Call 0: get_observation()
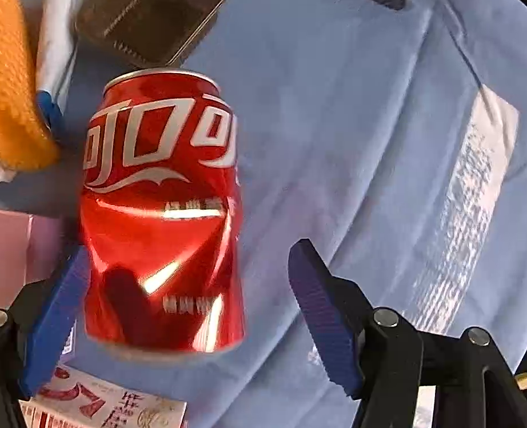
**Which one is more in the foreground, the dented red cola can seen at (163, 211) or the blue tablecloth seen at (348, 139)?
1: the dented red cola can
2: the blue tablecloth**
1

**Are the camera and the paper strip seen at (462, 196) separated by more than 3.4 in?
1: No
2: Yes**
2

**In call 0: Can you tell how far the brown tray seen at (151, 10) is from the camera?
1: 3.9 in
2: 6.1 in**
2

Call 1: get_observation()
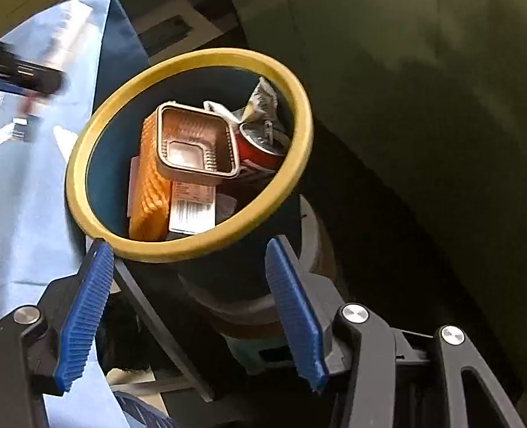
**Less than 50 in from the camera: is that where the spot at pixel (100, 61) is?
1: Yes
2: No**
1

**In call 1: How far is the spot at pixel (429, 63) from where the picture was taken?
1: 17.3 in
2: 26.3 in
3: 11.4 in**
1

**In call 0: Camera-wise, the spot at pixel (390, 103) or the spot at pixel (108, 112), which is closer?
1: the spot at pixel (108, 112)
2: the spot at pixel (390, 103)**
1

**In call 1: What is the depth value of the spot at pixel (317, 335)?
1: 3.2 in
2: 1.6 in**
1

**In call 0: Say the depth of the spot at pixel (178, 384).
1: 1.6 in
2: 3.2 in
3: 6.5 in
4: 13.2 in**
3

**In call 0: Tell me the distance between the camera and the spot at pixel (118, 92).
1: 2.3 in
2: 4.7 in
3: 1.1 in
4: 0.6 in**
2

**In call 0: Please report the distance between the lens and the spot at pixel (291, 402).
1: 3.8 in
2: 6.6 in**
2

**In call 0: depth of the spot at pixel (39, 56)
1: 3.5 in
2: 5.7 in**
2

